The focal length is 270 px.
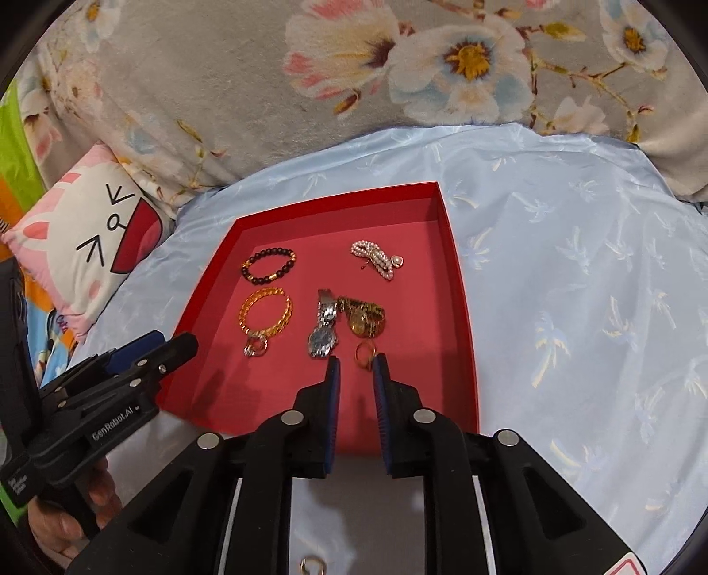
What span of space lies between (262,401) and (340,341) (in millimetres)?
83

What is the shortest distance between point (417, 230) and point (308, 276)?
0.12 metres

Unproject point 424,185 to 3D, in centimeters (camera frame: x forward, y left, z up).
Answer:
(25.5, -6.9, 11.2)

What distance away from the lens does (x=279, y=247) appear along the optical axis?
1.032 ft

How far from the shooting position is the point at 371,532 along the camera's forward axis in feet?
0.41

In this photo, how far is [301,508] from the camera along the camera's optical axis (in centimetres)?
14.3

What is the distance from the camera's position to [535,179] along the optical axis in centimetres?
25.9

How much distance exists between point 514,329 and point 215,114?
1.713ft

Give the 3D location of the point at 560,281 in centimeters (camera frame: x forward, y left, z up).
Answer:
(18.9, -17.8, 1.4)

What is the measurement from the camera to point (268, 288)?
27.7 centimetres

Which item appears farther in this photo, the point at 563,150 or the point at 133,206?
the point at 133,206

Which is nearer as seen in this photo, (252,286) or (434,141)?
(252,286)

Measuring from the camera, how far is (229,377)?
8.88 inches

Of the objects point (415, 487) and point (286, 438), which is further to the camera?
point (415, 487)

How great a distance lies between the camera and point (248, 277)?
297mm

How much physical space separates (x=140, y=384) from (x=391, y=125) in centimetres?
45.5

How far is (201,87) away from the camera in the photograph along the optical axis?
29.4 centimetres
